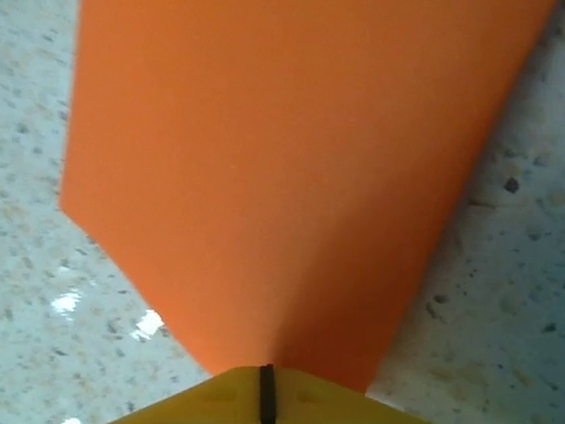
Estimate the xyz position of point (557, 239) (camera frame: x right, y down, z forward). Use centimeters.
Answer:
(3.8, 0.4, 7.5)

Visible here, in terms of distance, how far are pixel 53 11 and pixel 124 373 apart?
98mm

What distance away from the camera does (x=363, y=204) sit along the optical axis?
0.237 feet

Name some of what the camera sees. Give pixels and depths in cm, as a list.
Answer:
- paper (328,74): 6.9 cm

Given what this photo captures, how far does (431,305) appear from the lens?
8.9 cm

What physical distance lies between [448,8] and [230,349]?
0.067 metres

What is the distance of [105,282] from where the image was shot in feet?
0.460

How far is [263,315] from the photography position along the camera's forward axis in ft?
0.293

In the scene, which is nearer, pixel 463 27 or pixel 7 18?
pixel 463 27

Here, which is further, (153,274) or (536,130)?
(153,274)

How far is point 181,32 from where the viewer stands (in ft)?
0.272

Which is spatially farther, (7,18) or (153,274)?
(7,18)

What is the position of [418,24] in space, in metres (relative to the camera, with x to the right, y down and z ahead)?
(0.016, -0.022, 0.062)

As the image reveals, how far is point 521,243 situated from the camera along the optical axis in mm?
78

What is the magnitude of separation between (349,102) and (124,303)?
0.094 meters

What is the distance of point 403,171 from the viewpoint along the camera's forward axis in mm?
69

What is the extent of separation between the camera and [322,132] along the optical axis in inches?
2.84
